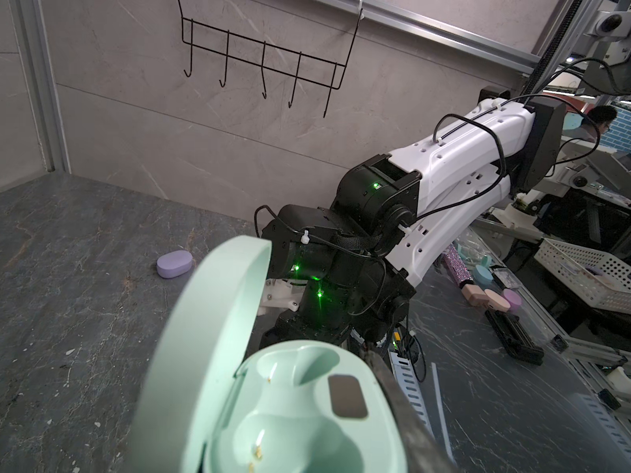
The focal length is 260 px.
Query: Is it the point at <142, 47> or the point at <120, 127> that's farther from the camera?
Result: the point at <120, 127>
Query: Is it the point at <542, 274> or the point at <359, 116> that's farther from the camera?
Result: the point at <542, 274>
Query: Is it the point at <393, 341> or the point at <296, 148> that's farther from the camera?
Result: the point at <296, 148>
Query: Calculate the distance from the point at <542, 274> to the point at <296, 148>.
Result: approx. 110 cm
Query: Camera-to-point at <583, 373> range?
Result: approx. 58 cm
Query: For the log: distance between the point at <393, 341> and the point at <583, 373>?
Result: approx. 43 cm
Query: Say how far the point at <359, 116> is from the point at <142, 47>.
Result: approx. 49 cm
